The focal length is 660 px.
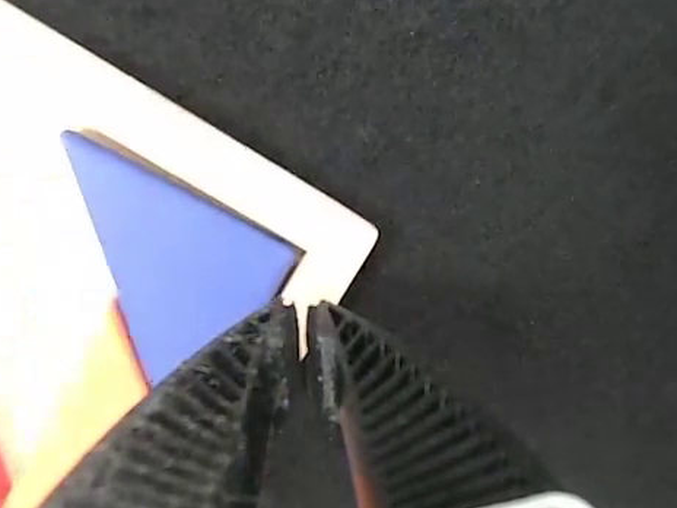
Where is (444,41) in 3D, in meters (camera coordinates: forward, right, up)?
(0.132, 0.021, 0.043)

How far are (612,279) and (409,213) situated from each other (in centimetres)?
5.0

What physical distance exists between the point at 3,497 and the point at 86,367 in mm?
31

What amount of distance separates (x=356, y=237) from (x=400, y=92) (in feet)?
0.10

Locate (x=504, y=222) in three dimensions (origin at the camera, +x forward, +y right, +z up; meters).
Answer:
(0.142, 0.036, 0.007)

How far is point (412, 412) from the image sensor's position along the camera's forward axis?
0.10 meters

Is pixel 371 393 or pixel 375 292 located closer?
pixel 371 393

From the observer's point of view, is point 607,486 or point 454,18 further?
point 607,486

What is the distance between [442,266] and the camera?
0.14 meters

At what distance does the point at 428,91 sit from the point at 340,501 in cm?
9.2

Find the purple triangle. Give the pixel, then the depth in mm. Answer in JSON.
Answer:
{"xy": [181, 257], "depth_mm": 127}

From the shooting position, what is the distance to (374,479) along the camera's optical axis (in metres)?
0.09

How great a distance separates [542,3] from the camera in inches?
5.25

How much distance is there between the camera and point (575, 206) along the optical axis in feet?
0.47

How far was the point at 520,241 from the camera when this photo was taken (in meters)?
0.14

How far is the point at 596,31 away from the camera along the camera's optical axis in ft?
0.45

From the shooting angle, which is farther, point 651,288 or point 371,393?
point 651,288

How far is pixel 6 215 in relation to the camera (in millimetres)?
127
